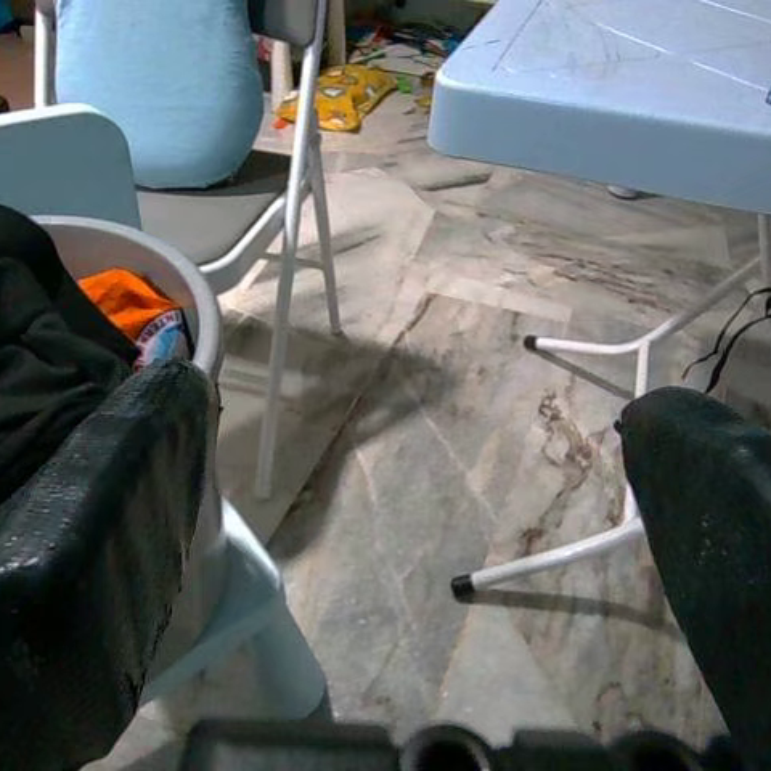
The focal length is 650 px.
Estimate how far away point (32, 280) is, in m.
0.386
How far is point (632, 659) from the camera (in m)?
0.866
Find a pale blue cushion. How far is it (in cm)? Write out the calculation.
Pixel: (169, 65)
Edge pixels: (57, 93), (261, 93)
Size in the image = 261 − 57 = 204 px
True size ≈ 28.5 cm
Depth = focal length × true size / size in the image = 650 × 28.5 / 204 = 90.8 cm
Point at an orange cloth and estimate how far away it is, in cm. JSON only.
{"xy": [126, 297], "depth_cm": 47.7}
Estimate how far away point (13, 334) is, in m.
0.353
